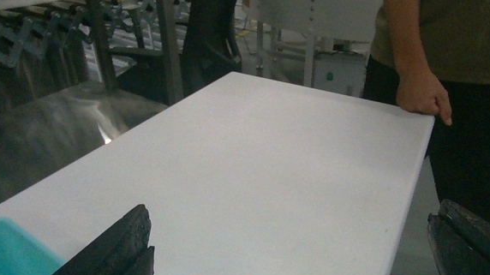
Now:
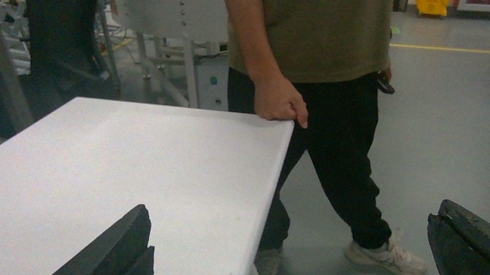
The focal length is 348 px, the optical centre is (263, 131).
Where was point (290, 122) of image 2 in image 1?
[432, 117]
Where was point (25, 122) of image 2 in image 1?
[177, 91]
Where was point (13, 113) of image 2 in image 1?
[169, 82]
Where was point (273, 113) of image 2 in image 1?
[416, 106]
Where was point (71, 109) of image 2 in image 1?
[228, 81]
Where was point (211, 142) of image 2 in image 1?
[356, 123]
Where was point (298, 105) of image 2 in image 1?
[442, 101]
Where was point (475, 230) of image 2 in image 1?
on the gripper
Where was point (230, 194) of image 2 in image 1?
[378, 168]
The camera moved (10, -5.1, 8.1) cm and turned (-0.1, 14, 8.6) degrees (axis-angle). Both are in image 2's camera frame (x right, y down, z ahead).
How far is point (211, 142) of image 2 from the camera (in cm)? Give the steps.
Same point in image 1: (356, 123)
Lens distortion: small
With the camera's turn undone = (356, 123) rotated by (0.1, -14, -8.6) degrees = (267, 116)
Shift in x = 267 - 211 = 56 px
Pixels from centre = 267 - 263 = 4 px
Depth = (focal length · move right - pixels from centre · move ahead) / shift = (348 · 10 - 4 · 8.1) / 56 = (3480 - 32.4) / 56 = 3447.6 / 56 = 61.6 cm
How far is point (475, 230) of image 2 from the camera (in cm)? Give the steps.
Same point in image 1: it moves with the camera, so can't triangulate
Depth ≈ 8.3 cm
